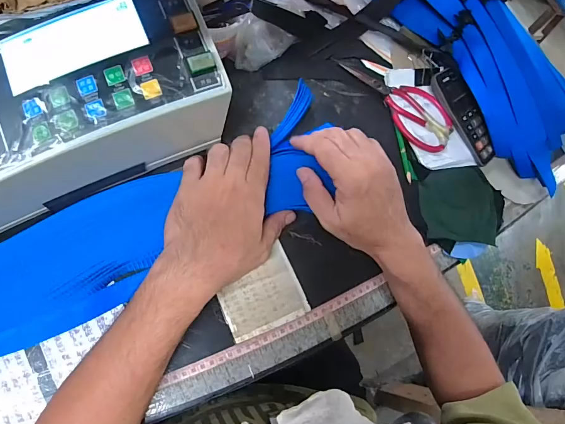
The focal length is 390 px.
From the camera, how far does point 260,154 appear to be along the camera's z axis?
401 mm

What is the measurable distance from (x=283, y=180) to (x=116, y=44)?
0.727 feet

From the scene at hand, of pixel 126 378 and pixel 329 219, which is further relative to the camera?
pixel 329 219

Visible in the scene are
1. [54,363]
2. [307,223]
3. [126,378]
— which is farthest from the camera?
[307,223]

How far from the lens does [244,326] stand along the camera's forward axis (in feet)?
1.24

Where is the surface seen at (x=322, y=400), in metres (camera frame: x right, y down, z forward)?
(0.034, 0.133, 0.253)

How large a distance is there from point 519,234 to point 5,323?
162.0 centimetres

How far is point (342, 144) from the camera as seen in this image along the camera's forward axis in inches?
15.49

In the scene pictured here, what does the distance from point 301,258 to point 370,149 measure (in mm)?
141

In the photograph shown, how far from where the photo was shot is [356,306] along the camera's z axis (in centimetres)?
41.6

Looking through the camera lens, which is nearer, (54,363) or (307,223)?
(54,363)

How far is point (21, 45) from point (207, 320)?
1.037ft

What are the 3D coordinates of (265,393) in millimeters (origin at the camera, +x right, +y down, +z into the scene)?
(-13, 206, 407)

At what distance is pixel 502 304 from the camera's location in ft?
4.15

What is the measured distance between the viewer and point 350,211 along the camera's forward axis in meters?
0.38

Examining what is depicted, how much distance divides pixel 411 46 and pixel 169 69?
0.39 meters

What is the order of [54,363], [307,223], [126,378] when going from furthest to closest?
[307,223]
[54,363]
[126,378]

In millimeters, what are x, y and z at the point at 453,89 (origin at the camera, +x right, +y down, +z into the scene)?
(261, -178, 511)

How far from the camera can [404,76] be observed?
51.8 cm

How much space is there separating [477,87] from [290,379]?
19.18 inches

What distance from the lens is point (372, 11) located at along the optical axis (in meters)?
0.52

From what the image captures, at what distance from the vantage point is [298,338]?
1.280ft
